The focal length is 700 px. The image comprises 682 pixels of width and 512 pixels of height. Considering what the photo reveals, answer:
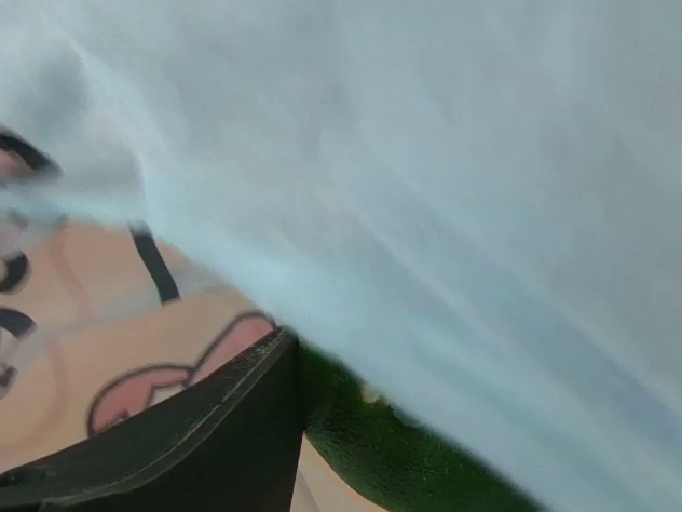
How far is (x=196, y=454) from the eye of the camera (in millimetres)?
91

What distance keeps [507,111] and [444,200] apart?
3.6 centimetres

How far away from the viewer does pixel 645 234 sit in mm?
205

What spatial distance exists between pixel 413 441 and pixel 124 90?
0.657 ft

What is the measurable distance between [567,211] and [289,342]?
0.113 metres

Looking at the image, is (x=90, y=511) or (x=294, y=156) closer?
(x=90, y=511)

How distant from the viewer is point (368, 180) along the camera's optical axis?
222 mm

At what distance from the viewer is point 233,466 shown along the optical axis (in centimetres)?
10.4

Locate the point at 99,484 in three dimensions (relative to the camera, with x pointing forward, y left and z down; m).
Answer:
(0.074, 0.024, 0.023)

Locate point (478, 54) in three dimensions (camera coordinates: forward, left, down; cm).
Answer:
(22.4, -4.5, -6.6)

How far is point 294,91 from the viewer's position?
0.247 metres

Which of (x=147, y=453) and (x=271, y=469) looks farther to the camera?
(x=271, y=469)

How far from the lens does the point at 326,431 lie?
132 mm

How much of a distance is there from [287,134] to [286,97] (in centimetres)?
1.4

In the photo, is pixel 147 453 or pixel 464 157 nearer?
pixel 147 453

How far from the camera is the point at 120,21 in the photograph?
0.280m

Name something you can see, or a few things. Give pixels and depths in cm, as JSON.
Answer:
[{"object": "green fruit", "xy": [399, 446], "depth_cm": 12.3}]

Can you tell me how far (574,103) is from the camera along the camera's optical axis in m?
0.212
